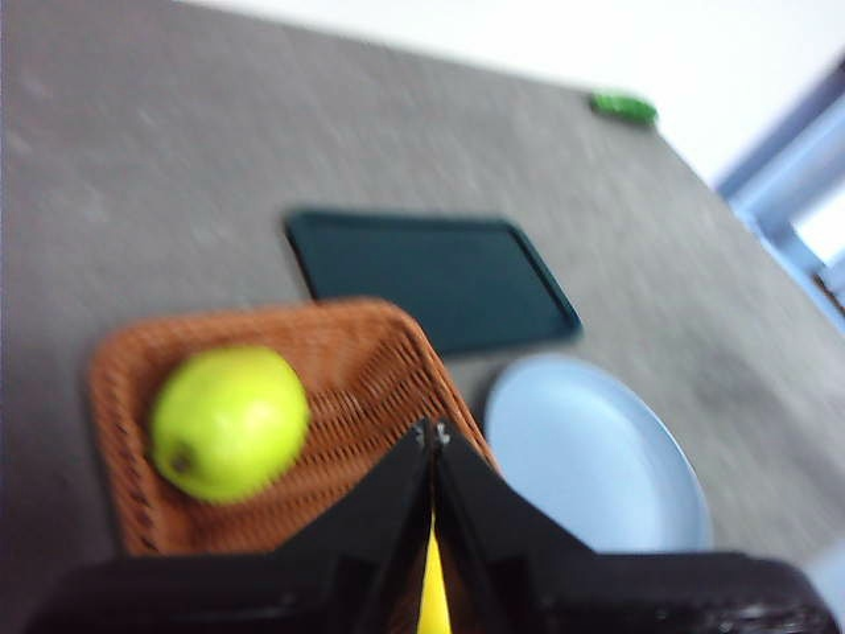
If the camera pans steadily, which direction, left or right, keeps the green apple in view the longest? left
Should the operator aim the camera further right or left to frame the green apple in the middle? left
